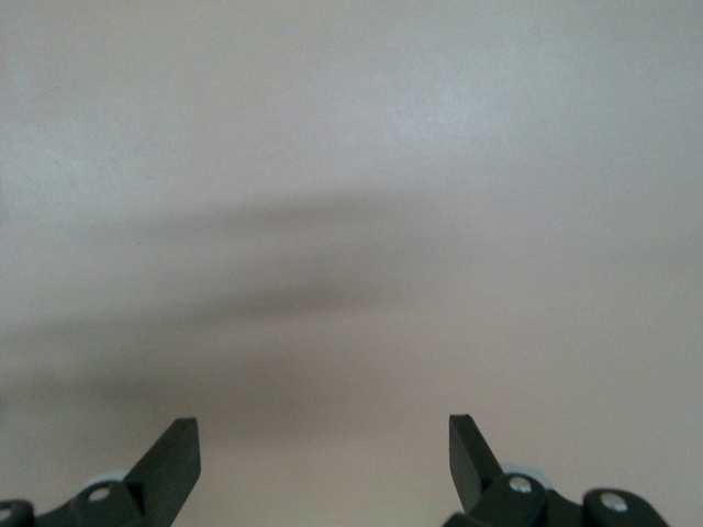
the surface at [129, 327] depth value - 54.4 centimetres
the surface at [276, 244] depth value - 50.5 centimetres
the surface at [177, 293] depth value - 52.8 centimetres
the surface at [660, 267] depth value - 48.4 centimetres
the surface at [406, 202] depth value - 48.3 centimetres
the surface at [28, 428] depth value - 59.2 centimetres
